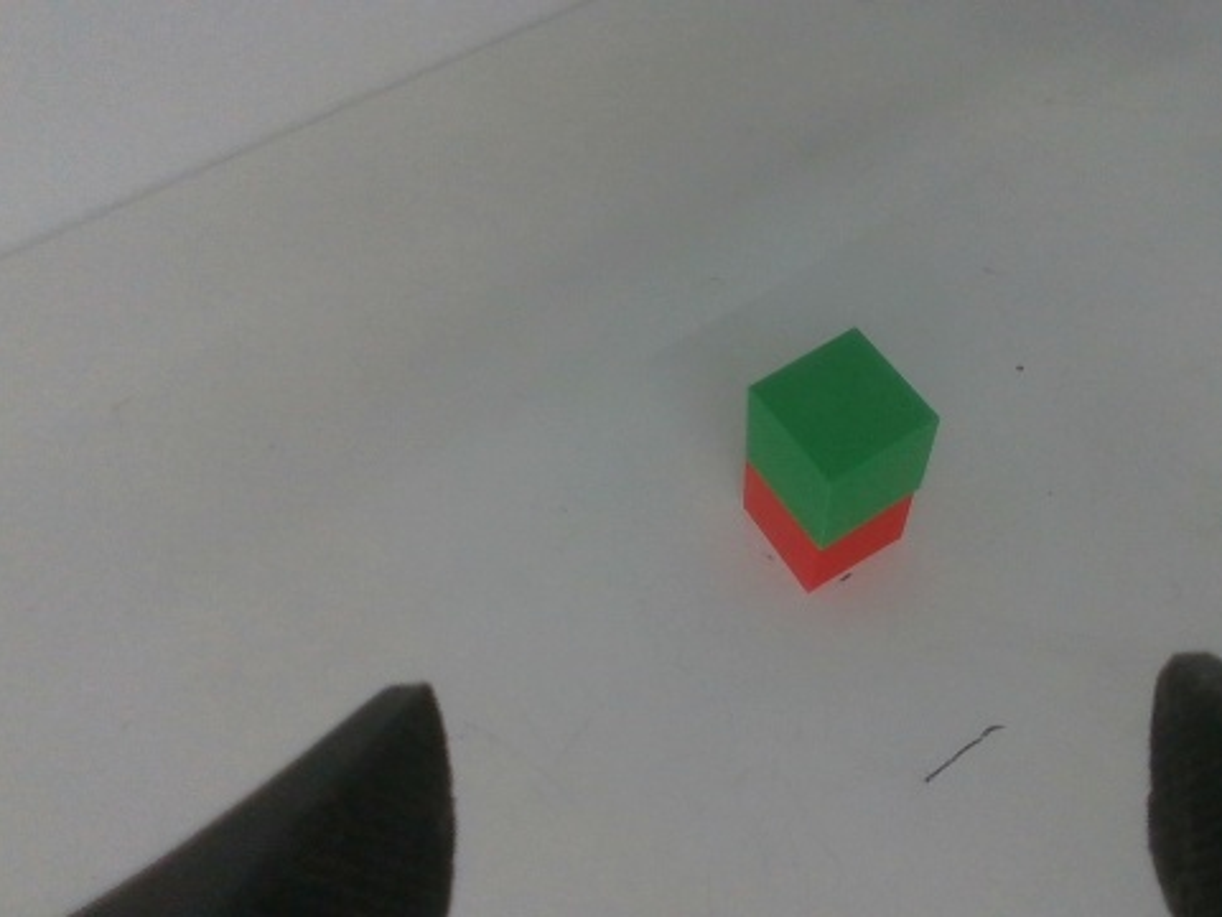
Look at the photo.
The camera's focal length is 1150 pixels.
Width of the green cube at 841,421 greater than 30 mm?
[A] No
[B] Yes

[B] Yes

